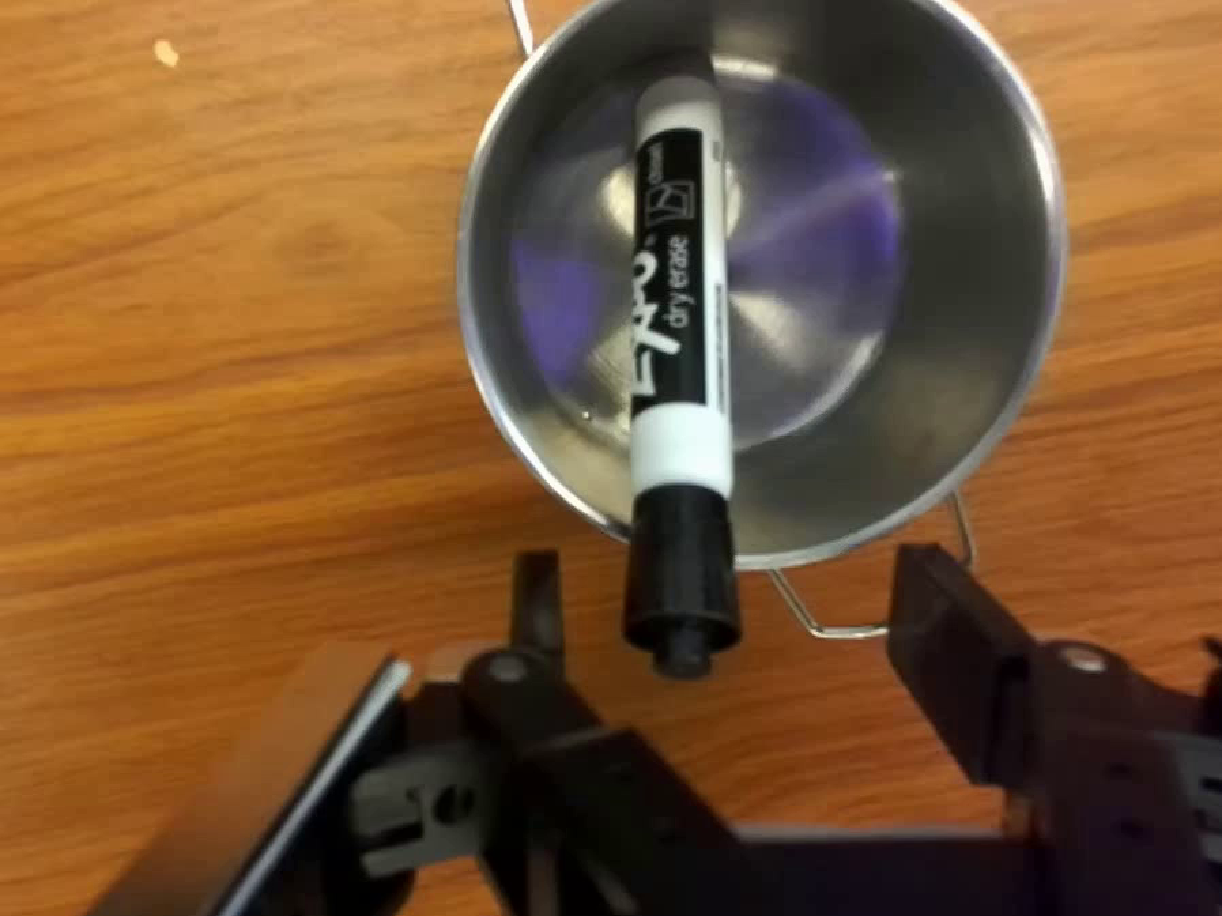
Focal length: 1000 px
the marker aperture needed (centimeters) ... 1.6
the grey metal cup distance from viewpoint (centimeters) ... 17.6
